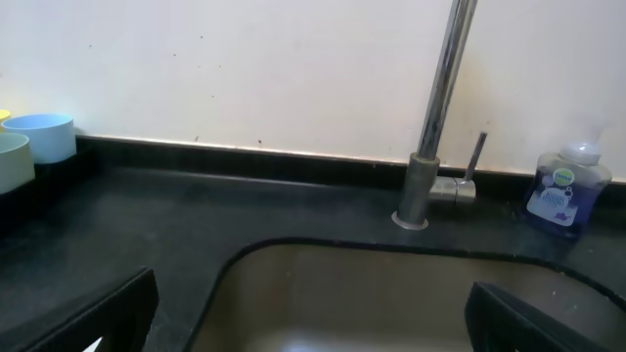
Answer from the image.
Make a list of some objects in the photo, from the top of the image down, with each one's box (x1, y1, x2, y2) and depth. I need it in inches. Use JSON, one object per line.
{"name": "metal faucet", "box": [392, 0, 487, 230], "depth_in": 15.7}
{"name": "blue cup", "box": [2, 113, 76, 164], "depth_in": 16.8}
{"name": "purple soap bottle", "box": [522, 132, 611, 239], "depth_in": 16.0}
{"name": "black tray", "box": [0, 144, 98, 235], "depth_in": 15.1}
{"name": "stainless steel sink", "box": [192, 244, 626, 352], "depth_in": 14.1}

